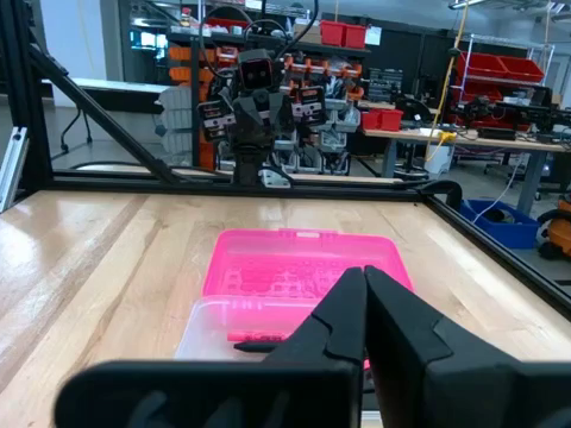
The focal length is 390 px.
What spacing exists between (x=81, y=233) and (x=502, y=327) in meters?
0.541

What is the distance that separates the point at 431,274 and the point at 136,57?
14.713 feet

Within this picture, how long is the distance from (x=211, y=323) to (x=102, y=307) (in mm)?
123

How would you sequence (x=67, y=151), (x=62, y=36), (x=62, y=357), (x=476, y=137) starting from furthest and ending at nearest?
1. (x=62, y=36)
2. (x=67, y=151)
3. (x=476, y=137)
4. (x=62, y=357)

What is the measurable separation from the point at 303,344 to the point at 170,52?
2.593 meters

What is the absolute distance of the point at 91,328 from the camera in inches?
14.36

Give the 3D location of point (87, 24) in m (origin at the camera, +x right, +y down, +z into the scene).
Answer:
(-2.008, -1.940, 4.130)

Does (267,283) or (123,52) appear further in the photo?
(123,52)

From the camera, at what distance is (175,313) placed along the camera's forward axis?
392mm

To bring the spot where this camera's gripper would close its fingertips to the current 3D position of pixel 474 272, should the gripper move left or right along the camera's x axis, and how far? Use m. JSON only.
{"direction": "right", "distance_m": 0.233}

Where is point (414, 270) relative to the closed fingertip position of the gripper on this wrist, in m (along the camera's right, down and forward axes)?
(0.150, 0.056, 0.388)

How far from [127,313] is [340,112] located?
1885 mm

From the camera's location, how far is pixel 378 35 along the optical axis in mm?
3576

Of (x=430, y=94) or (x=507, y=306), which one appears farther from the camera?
(x=430, y=94)

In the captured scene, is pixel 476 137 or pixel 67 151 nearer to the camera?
pixel 476 137

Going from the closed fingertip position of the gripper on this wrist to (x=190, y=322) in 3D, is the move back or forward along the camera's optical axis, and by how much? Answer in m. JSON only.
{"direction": "forward", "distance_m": 0.217}

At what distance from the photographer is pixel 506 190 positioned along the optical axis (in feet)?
9.692

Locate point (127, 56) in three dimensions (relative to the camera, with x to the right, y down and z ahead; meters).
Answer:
(-1.647, -1.663, 4.227)

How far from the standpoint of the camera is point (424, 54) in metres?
3.681

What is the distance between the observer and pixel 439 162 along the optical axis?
10.367 ft

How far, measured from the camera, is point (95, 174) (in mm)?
740

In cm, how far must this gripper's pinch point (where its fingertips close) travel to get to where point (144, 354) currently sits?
28.5

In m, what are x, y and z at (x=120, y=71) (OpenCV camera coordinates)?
(-1.735, -1.511, 4.267)

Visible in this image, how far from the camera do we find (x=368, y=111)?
7.229 feet

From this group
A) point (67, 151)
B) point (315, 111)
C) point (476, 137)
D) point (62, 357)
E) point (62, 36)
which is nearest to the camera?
point (62, 357)

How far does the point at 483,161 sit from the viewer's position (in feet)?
12.538

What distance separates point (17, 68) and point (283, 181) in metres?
0.455
